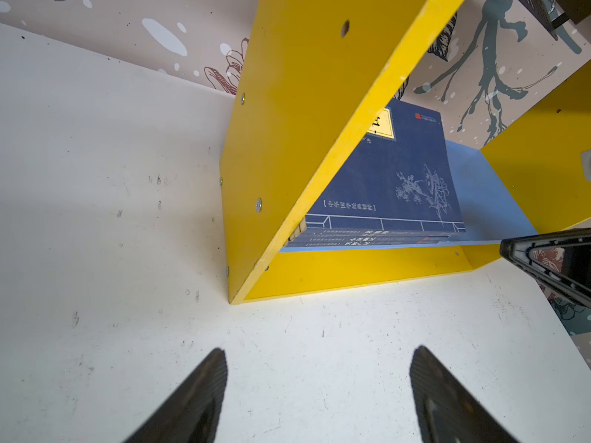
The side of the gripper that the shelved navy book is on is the right.
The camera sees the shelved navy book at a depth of 0.209 m.
